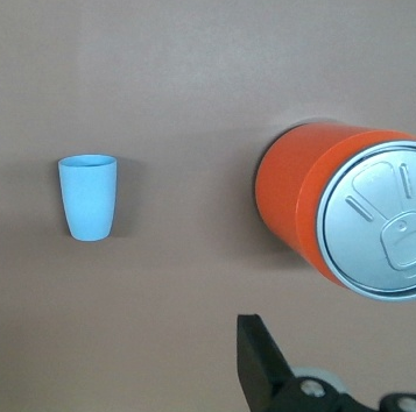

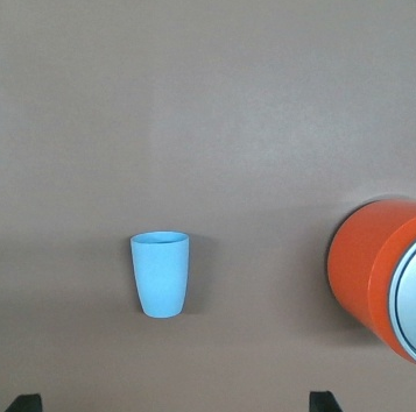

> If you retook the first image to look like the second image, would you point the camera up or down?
Up.
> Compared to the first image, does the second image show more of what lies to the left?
Yes.
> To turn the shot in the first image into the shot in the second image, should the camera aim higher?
Yes.
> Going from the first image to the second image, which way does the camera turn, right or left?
Left.
